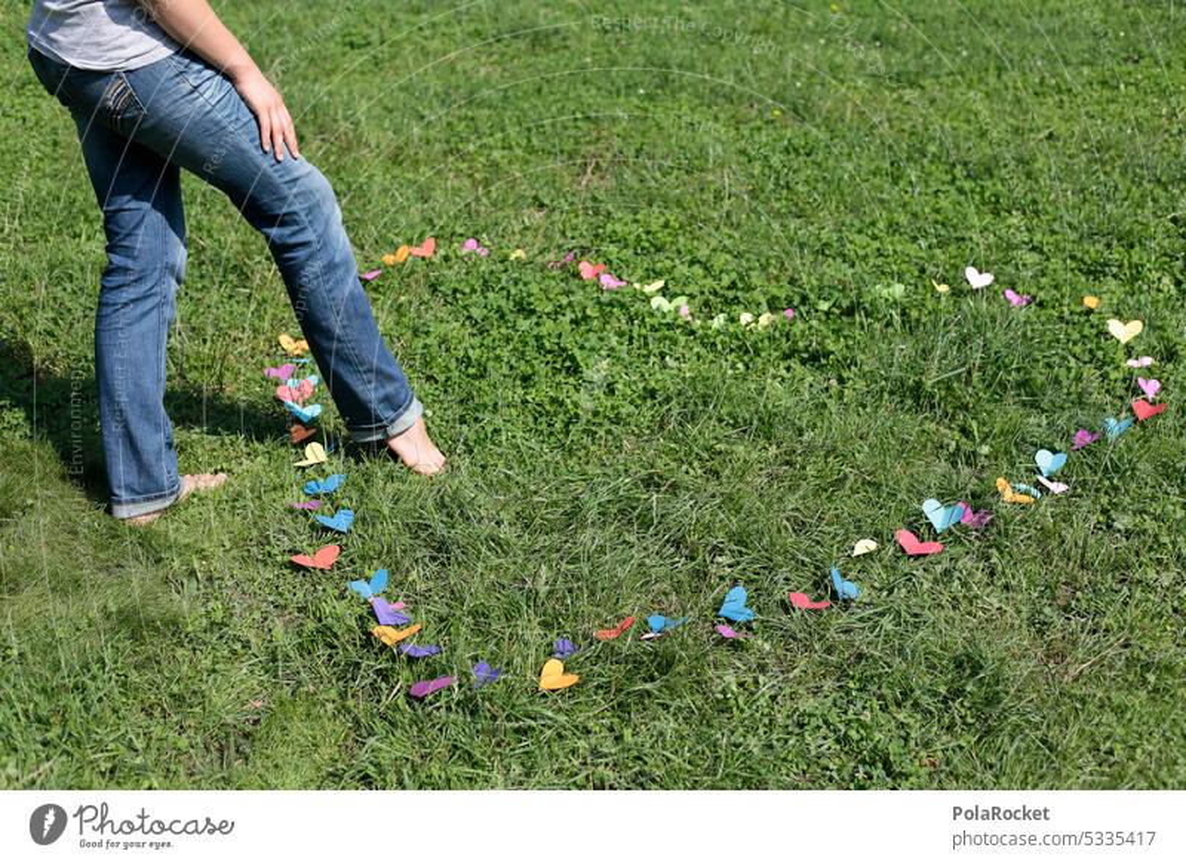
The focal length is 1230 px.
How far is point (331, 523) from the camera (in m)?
3.052
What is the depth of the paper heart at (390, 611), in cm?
279.3
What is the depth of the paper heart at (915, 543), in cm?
294.3
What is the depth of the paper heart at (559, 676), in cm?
263.5
